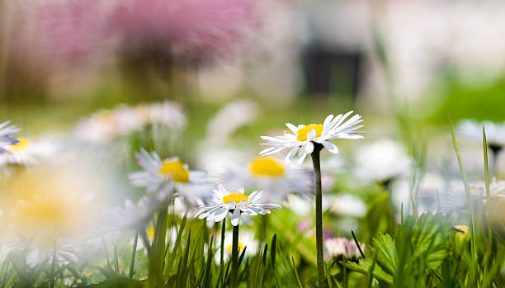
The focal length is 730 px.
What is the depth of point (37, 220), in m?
0.204
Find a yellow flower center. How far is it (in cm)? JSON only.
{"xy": [266, 167], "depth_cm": 20.2}
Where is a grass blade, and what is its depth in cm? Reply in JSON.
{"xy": [469, 199], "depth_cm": 19.3}
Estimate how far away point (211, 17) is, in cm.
27.0
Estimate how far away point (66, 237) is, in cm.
19.9
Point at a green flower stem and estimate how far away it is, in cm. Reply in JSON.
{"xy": [133, 256], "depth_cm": 19.5}
